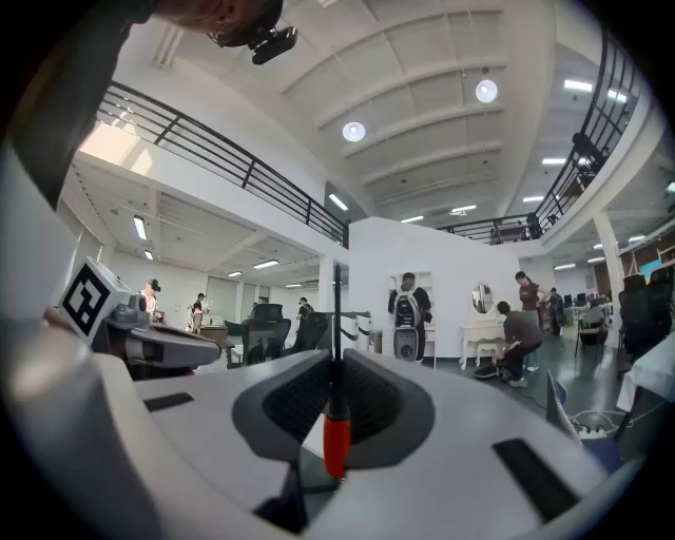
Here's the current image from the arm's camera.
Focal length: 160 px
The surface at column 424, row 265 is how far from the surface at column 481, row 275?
about 1.25 m

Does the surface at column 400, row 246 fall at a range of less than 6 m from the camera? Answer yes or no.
yes

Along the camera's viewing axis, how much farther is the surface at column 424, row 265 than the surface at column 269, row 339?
about 1.87 m

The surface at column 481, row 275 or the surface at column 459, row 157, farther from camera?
the surface at column 459, row 157

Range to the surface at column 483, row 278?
about 2.63 m

